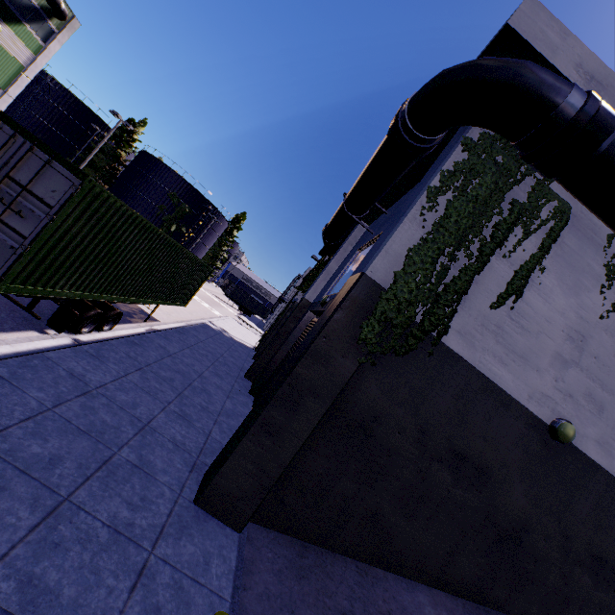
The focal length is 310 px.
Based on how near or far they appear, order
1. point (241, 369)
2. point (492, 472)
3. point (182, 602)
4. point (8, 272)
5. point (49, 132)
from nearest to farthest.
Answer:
point (182, 602) < point (8, 272) < point (492, 472) < point (241, 369) < point (49, 132)

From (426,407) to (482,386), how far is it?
1301mm

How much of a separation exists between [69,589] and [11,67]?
43.4 m

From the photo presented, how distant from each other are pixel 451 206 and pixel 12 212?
7.45 m

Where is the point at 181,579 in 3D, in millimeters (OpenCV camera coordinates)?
(-1586, 3419, 3859)

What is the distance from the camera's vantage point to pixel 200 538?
182 inches

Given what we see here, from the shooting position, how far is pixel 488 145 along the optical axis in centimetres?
582

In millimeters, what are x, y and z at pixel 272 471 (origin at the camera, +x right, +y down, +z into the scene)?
(-609, 2843, 5336)

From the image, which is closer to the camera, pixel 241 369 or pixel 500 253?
pixel 500 253

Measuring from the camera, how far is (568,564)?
21.5 ft

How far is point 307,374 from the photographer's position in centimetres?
543

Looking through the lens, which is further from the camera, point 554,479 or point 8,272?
point 554,479

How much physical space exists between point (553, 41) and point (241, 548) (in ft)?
33.9

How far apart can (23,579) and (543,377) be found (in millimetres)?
8551

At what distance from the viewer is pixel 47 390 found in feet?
17.3

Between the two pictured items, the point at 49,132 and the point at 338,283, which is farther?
the point at 49,132

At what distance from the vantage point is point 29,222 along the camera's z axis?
4.98 m

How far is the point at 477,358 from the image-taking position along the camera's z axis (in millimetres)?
6355

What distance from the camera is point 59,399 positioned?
5266mm

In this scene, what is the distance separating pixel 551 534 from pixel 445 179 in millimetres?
7689

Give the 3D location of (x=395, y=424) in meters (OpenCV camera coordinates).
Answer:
(1.75, 2.33, 6.13)

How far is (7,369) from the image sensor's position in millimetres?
5082

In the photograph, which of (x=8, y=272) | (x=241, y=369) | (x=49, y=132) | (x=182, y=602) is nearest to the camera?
(x=182, y=602)
